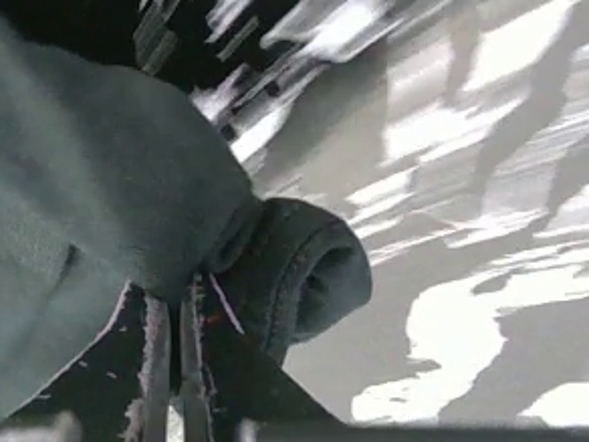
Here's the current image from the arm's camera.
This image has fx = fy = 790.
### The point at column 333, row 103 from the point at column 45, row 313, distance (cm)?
9.5 centimetres

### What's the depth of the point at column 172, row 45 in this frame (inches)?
8.0 inches

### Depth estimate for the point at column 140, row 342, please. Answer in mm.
103 millimetres

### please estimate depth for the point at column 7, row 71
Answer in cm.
16.4 centimetres

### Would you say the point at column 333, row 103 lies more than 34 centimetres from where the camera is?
no

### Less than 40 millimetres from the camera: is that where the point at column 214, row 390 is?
no

